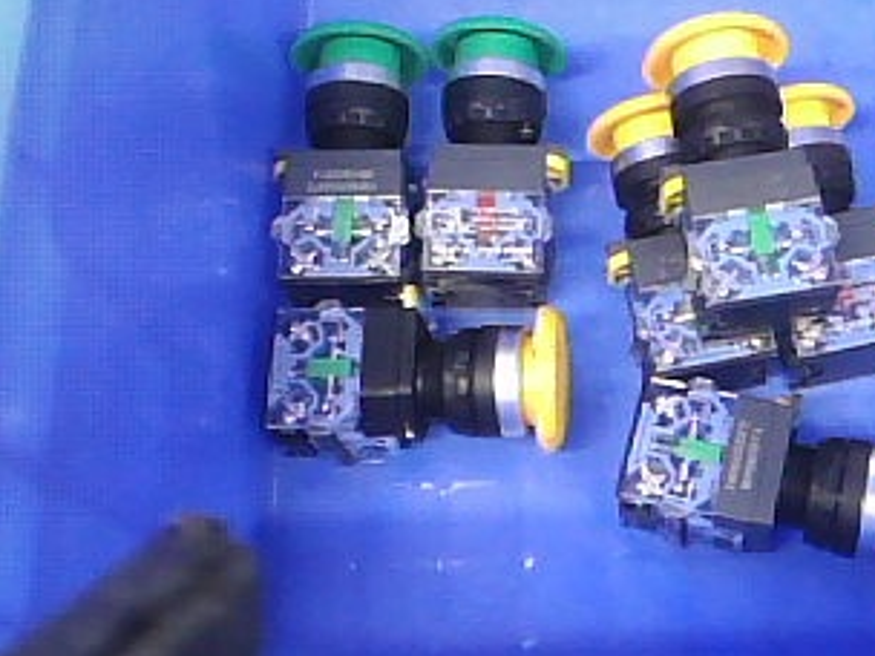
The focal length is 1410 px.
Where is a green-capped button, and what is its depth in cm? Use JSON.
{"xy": [349, 41], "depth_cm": 39.4}
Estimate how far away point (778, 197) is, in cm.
34.2
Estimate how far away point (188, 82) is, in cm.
32.7
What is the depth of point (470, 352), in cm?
36.1
